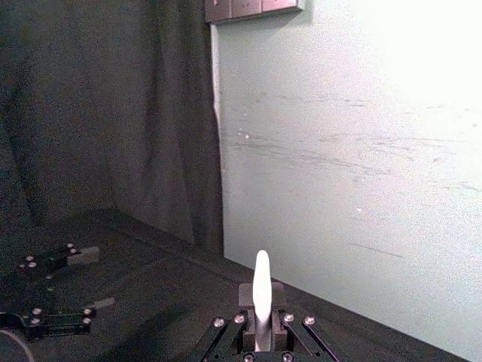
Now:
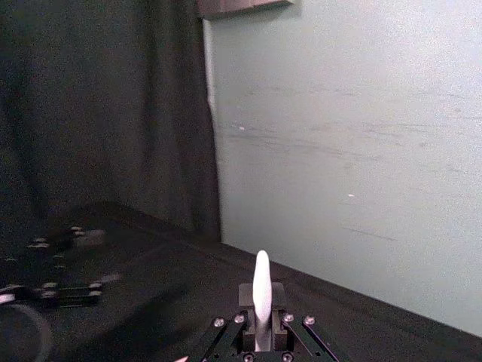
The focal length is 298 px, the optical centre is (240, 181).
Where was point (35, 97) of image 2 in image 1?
[35, 101]
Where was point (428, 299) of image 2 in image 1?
[438, 320]
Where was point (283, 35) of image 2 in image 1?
[292, 42]
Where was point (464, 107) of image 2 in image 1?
[481, 122]
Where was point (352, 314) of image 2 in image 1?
[361, 344]
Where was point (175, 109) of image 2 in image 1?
[179, 115]
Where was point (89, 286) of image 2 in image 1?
[82, 312]
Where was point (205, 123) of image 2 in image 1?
[209, 130]
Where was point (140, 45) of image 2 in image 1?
[144, 49]
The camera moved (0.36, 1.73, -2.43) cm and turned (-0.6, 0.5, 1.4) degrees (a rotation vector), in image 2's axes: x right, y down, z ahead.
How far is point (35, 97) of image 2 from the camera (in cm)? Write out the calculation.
In image 1: (35, 101)
Lens distortion: small
Corrected for the turn = (35, 101) rotated by (0.6, -0.5, -1.4) degrees = (29, 102)
Shift in x = 29 - 35 = -6 px, too small to triangulate
Depth by eye: about 65.2 cm
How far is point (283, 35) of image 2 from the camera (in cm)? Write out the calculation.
In image 1: (292, 42)
Lens distortion: small
Corrected for the turn = (292, 42) rotated by (0.6, -0.5, -1.4) degrees = (286, 37)
Shift in x = 286 - 283 = 3 px, too small to triangulate
Depth by eye: about 70.5 cm
